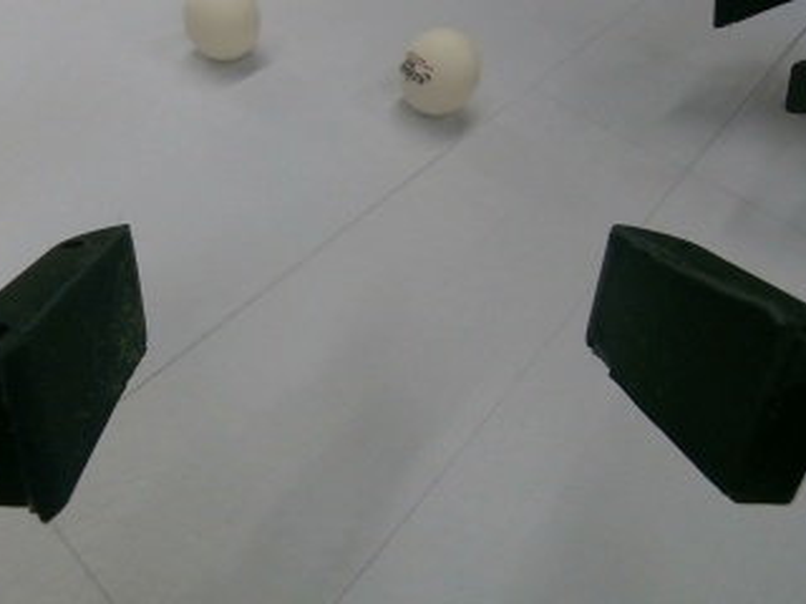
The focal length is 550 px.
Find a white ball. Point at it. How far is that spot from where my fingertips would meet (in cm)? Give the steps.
Where the fingertips would meet: pixel (356, 278), depth ≈ 10.8 cm
White ball: pixel (442, 64), depth ≈ 25.1 cm
Ahead = object depth − fingertip depth = 25.1 − 10.8 = 14.3 cm
Right of the fingertips ≈ 4.6 cm
Down from the fingertips ≈ -10.5 cm
Total distance = √(ahead² + right² + down²) = √(14.3² + 4.6² + (-10.5)²) = 18.3 cm
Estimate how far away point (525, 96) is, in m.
0.299
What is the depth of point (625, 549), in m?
0.165
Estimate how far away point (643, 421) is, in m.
0.191
